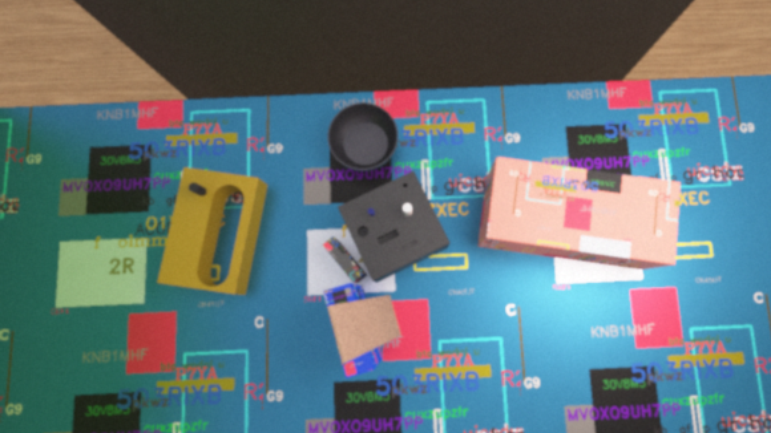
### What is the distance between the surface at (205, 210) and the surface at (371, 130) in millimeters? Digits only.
252

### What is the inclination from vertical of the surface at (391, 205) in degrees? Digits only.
90

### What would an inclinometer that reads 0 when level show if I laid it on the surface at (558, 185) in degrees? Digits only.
0

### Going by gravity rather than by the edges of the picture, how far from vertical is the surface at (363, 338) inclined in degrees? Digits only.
15

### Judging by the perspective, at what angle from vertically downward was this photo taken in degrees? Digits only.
12

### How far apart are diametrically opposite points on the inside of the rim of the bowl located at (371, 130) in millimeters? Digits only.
94

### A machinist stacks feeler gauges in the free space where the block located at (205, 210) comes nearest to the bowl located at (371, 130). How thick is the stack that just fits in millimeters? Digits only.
104

